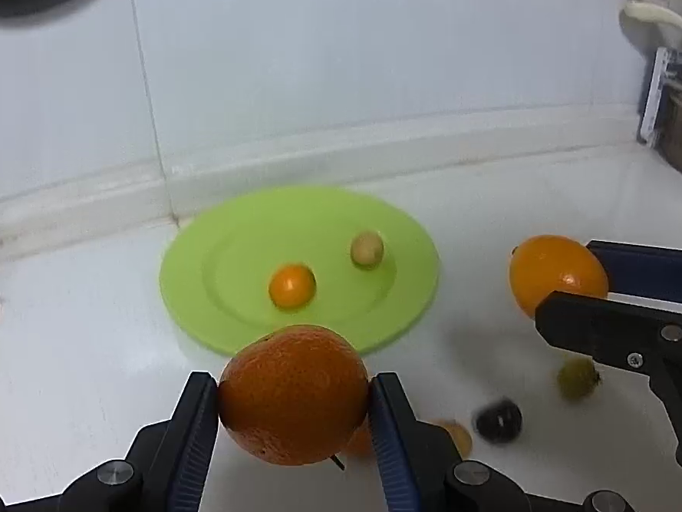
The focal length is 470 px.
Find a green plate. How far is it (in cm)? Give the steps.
Location: (214, 305)
Edges: (159, 271), (440, 268)
Apparent span = √((440 − 159)² + (271 − 268)²) = 281 px
Physical span ≈ 21.7 cm
Distance = focal length × physical span / apparent span = 470 × 21.7 / 281 = 36.3 cm
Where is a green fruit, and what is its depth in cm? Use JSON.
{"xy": [578, 381], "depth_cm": 24.8}
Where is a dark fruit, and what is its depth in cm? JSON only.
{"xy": [498, 420], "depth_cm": 23.4}
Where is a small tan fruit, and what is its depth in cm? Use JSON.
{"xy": [365, 251], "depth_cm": 36.1}
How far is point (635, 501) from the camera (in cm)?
19.4
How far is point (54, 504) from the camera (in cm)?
7.0
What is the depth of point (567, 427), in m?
0.244
